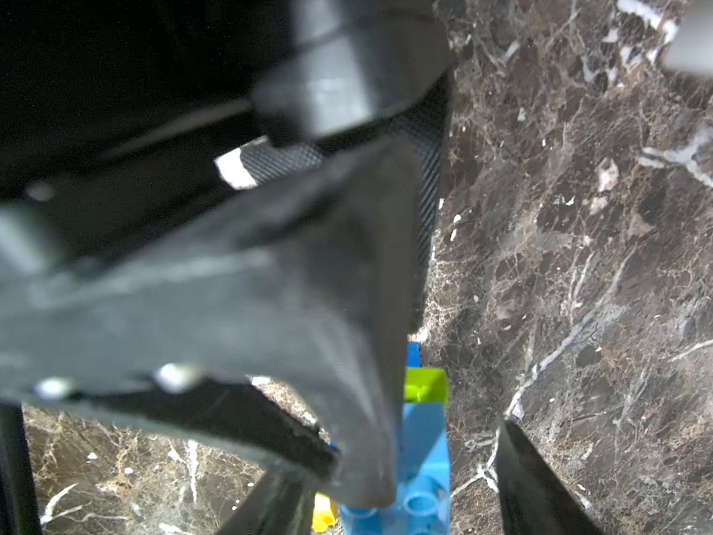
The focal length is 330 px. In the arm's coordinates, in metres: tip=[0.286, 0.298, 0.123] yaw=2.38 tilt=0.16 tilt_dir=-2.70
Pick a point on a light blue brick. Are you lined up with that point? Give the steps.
Light blue brick: at (425, 446)
Going straight down, the gripper lands at: (404, 438)
Gap right in the image ≈ 0.006 m
Gap up in the image ≈ 0.004 m
Image right, in the arm's axes = (cos(yaw), sin(yaw)) = (cos(2.38), sin(2.38)) = (-0.724, 0.690)
Image up, in the arm's axes = (-sin(yaw), cos(yaw)) = (-0.690, -0.724)
Move = gap right · image right + gap up · image up = 0.006 · (-0.724, 0.690) + 0.004 · (-0.690, -0.724) = (-0.007, 0.001) m
Target = tip + move = (0.286, 0.298) + (-0.007, 0.001) = (0.279, 0.299) m
Distance to move = √((-0.007)² + 0.001²) = 0.007 m
Lined up (within 0.02 m)? 0.007 < 0.02, so yes
